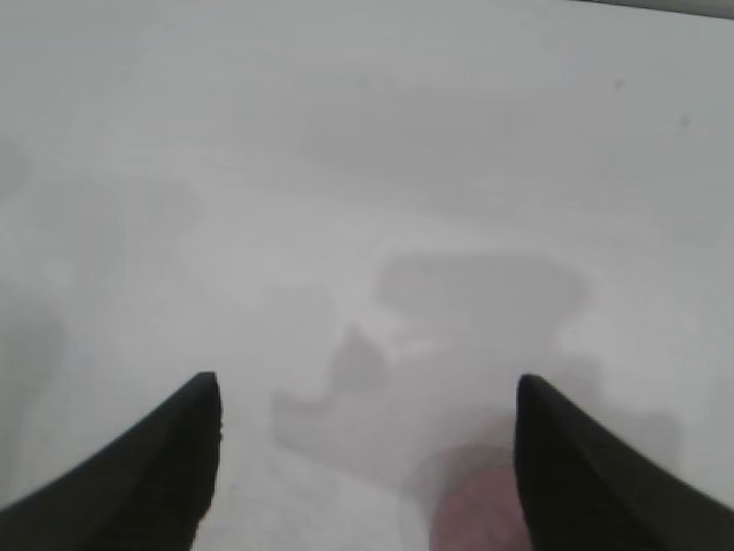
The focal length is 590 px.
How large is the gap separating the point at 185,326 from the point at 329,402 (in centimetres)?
9.0

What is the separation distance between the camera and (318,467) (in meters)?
0.290

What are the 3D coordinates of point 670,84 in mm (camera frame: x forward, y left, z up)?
(295, -149, 89)

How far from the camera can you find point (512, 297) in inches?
11.35

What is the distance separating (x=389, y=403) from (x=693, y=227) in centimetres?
16.6

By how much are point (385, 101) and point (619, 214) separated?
0.440 ft

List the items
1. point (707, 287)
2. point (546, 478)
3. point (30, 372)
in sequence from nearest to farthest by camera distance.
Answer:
point (546, 478)
point (707, 287)
point (30, 372)

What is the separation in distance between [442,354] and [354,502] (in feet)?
0.269

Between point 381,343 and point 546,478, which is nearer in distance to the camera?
point 546,478

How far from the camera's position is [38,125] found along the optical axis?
0.362 meters

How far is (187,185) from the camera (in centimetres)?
33.5

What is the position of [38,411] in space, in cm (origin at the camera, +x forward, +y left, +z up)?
(32.3, 18.1, -8.1)

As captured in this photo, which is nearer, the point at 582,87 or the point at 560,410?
the point at 560,410

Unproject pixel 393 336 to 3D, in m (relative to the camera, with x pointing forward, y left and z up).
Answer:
(0.296, -0.012, -0.037)

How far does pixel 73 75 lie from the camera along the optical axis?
364mm

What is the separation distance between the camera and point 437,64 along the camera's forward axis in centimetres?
32.1

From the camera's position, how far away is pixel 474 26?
1.062 feet

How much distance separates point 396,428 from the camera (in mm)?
287

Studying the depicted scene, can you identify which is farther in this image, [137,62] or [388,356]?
[137,62]

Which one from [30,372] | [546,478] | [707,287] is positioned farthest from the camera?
[30,372]

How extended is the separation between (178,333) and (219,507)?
91 mm

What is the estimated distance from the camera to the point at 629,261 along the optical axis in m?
0.281

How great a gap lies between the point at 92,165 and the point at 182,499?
29.9cm
